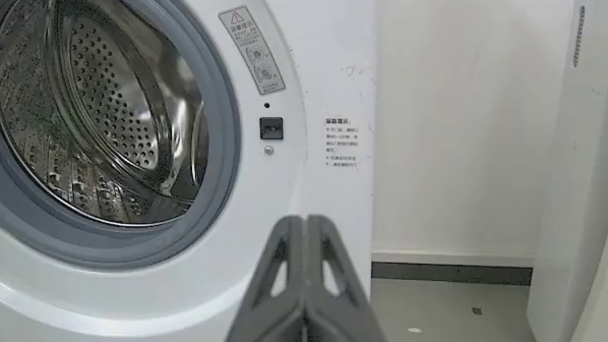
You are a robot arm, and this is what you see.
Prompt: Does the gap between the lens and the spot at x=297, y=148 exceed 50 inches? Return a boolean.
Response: False

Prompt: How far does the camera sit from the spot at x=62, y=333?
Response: Roughly 58.7 centimeters.

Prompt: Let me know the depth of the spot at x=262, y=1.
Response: Around 44.0 centimeters.

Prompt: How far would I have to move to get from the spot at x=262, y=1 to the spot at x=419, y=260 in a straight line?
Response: It's about 74.8 centimeters.

